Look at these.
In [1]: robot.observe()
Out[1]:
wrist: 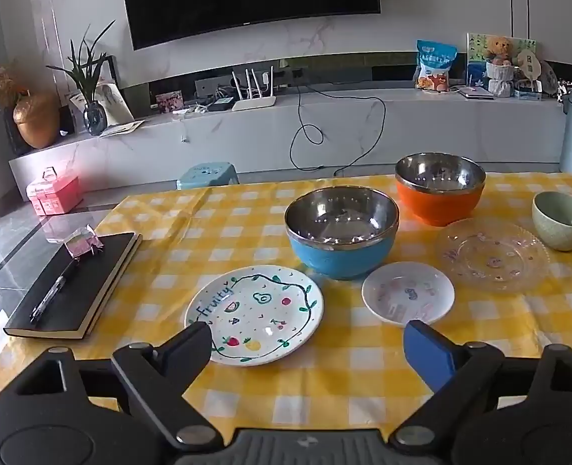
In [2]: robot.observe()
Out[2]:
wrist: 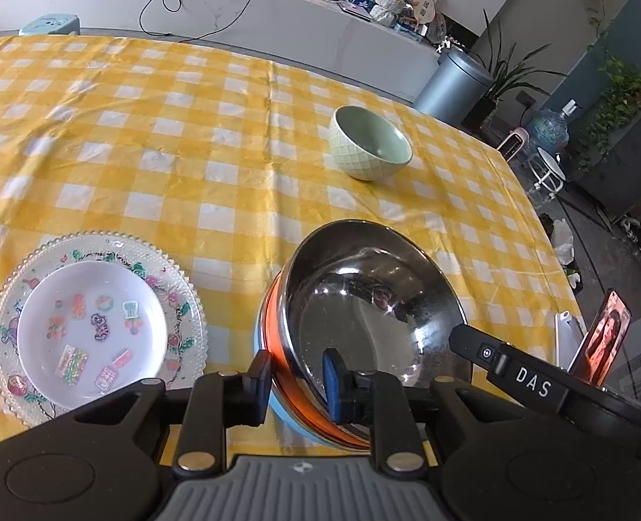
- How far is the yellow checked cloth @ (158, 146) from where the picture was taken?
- 0.314m
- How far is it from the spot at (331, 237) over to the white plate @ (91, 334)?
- 0.161m
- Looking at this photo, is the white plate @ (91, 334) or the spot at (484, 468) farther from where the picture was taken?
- the white plate @ (91, 334)
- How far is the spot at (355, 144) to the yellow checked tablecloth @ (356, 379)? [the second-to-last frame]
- 1.466m
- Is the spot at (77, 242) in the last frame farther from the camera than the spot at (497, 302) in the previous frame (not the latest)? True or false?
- false
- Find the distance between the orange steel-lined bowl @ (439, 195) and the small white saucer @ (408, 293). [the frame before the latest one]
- 0.138m
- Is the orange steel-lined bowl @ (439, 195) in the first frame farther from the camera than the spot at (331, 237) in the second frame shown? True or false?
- true
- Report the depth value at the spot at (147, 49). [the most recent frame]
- 0.406m
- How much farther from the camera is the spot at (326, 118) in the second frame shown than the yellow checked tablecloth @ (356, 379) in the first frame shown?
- 0.148m
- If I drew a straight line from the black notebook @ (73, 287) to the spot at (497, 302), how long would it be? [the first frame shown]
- 0.531m
